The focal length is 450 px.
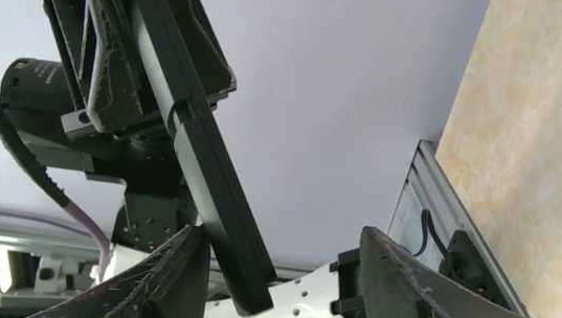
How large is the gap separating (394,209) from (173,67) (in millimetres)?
685

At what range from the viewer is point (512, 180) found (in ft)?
1.45

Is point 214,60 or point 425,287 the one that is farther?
point 214,60

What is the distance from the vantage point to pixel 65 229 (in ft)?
2.60

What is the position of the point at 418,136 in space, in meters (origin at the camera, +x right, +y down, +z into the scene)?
(0.214, -0.035, 0.702)

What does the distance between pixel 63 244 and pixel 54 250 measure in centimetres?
2.2

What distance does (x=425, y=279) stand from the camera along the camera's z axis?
95 mm

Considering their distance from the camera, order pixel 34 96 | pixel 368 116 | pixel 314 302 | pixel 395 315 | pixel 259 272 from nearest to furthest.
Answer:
1. pixel 395 315
2. pixel 259 272
3. pixel 34 96
4. pixel 314 302
5. pixel 368 116

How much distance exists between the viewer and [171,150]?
301 mm

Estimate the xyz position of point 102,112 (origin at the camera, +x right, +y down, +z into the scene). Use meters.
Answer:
(-0.071, -0.018, 0.183)

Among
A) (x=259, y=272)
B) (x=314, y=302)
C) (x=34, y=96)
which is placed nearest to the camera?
(x=259, y=272)

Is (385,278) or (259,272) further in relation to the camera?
(259,272)

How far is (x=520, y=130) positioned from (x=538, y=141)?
0.03 meters

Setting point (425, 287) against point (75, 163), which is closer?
point (425, 287)

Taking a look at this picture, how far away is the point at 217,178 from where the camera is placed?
12.6 cm

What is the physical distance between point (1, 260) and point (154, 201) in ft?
12.47

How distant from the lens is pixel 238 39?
63.5 cm

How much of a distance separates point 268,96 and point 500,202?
355mm

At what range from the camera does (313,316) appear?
42.2 cm

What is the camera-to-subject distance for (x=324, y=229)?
0.79 metres

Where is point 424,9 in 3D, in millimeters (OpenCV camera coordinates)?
(194, -201, 610)

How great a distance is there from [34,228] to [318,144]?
1.679 ft

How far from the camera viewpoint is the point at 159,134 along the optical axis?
0.880 ft
